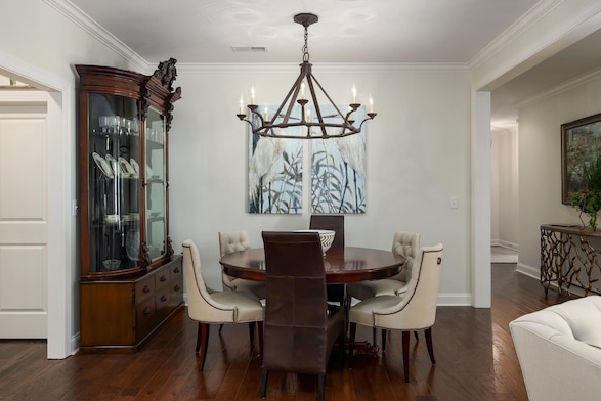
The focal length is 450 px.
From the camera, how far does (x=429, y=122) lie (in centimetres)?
489

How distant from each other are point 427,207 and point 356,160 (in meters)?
0.93

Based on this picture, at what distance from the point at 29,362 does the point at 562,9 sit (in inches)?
178

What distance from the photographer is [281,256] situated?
2580mm

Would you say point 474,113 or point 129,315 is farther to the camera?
point 474,113

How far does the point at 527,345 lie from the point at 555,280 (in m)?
4.47

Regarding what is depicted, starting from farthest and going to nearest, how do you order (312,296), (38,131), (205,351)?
1. (38,131)
2. (205,351)
3. (312,296)

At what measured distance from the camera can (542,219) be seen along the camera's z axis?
252 inches

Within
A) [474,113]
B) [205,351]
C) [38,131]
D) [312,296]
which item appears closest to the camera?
[312,296]

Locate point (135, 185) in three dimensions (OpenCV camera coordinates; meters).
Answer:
(-1.39, -0.13, 3.76)

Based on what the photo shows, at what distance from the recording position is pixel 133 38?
404 cm

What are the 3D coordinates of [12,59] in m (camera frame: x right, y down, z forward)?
(-1.75, -0.86, 2.72)

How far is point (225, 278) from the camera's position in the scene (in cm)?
401

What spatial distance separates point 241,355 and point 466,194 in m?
3.00

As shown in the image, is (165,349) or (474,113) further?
(474,113)

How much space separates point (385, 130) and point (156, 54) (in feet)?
8.27

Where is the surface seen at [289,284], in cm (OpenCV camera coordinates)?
(-7, 49, 261)

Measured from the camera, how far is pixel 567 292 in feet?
17.2

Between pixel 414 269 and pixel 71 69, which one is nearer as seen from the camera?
pixel 414 269

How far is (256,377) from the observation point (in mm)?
2945

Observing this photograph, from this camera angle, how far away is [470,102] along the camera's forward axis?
4.89 m

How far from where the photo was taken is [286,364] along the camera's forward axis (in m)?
2.64

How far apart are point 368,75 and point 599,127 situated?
9.08 ft
